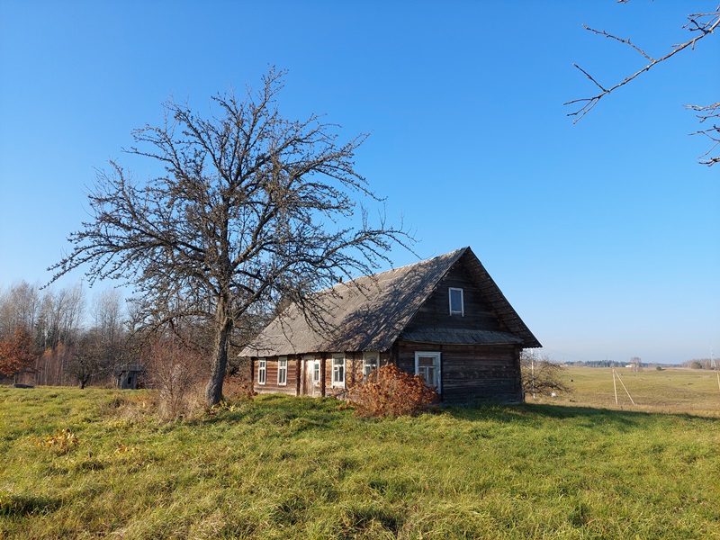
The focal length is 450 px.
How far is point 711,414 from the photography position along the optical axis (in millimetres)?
23172

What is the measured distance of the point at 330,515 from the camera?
6422mm

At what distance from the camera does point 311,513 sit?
652 cm

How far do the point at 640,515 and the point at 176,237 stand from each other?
15.3m

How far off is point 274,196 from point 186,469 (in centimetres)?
1071

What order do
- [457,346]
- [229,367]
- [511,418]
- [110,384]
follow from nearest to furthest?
[511,418] → [457,346] → [229,367] → [110,384]

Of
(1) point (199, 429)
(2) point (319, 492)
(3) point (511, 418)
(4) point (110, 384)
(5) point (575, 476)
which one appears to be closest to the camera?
(2) point (319, 492)

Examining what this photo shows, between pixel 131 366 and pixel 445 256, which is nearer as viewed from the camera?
pixel 445 256

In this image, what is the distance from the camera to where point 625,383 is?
237 feet

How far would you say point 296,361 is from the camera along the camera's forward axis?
25141 millimetres

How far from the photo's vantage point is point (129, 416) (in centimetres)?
1364

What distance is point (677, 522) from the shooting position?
6.95 m

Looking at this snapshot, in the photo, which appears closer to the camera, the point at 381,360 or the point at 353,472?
the point at 353,472

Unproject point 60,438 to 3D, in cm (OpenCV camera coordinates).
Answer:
(-721, 407, 1076)

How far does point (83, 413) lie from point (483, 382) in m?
16.4

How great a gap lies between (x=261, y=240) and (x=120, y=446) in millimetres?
8764

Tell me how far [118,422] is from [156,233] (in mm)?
6648

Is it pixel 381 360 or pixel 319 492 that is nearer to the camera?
pixel 319 492

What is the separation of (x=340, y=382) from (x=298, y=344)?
4.26 m

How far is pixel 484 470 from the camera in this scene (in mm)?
8992

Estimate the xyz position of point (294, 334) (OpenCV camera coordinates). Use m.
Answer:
(-3.95, 3.89, 27.02)

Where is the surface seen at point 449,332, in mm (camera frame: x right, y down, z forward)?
(4061, 2837, 20250)

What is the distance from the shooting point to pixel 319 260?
17.1 meters
